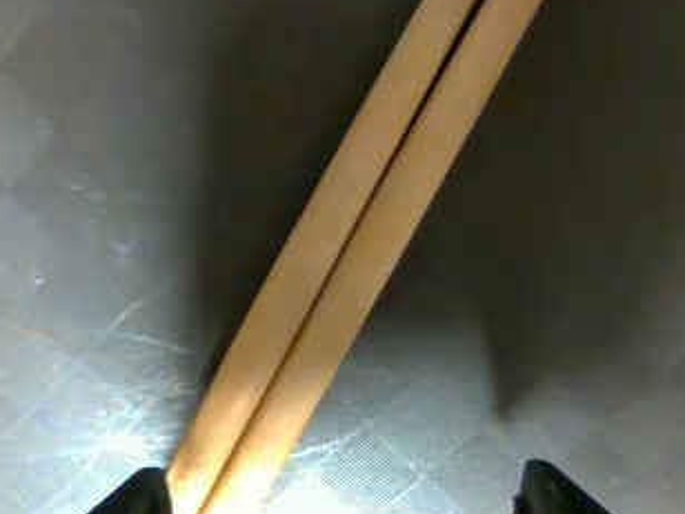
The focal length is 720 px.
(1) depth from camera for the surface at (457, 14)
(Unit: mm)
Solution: Roughly 93 millimetres.
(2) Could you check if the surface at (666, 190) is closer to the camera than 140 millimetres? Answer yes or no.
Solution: Yes.
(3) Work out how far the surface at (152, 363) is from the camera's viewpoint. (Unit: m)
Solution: Roughly 0.110 metres.
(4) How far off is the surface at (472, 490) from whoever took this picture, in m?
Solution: Roughly 0.114 metres.
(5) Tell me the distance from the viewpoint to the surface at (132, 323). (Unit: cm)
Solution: Roughly 10.8 centimetres.
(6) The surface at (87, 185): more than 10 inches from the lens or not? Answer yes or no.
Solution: No.
